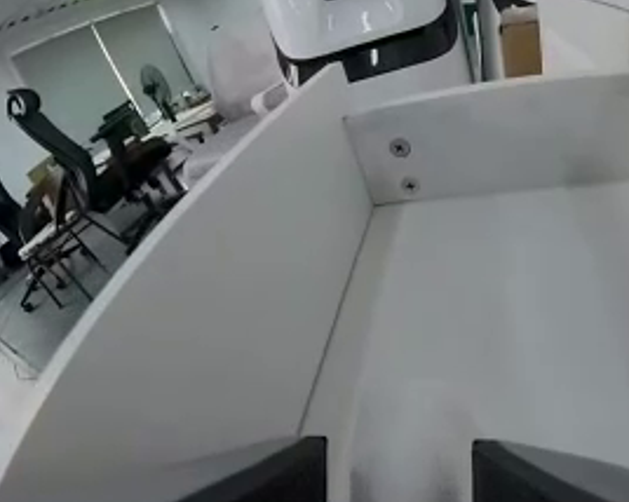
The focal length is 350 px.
**Report the depth value at the spot at pixel (x=207, y=317). (Unit: centimetres)**
About 12.8 cm.

**What distance separates the spot at pixel (x=217, y=442) from the camera in centimetres?**
About 12.4 cm.

**How much extra depth does the spot at pixel (x=374, y=125) have over the spot at pixel (x=472, y=338) in centimetres?**
About 8.2 cm.

**Where along the depth axis is the spot at pixel (x=390, y=205), counting from the camera in centimetres?**
About 27.9 cm.

**So how far away from us is the spot at pixel (x=348, y=238) in this picture in centimetres?**
About 24.0 cm.

**What's the camera depth reading for the spot at pixel (x=346, y=212) in centimetres?**
About 23.9 cm.

